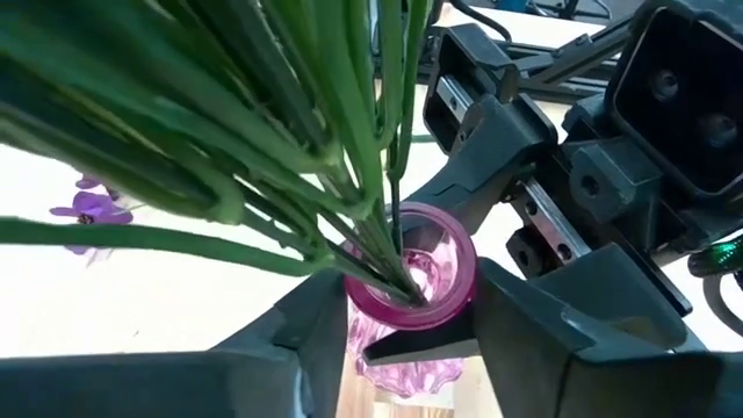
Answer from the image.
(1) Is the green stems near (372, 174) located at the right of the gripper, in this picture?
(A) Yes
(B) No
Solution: (B) No
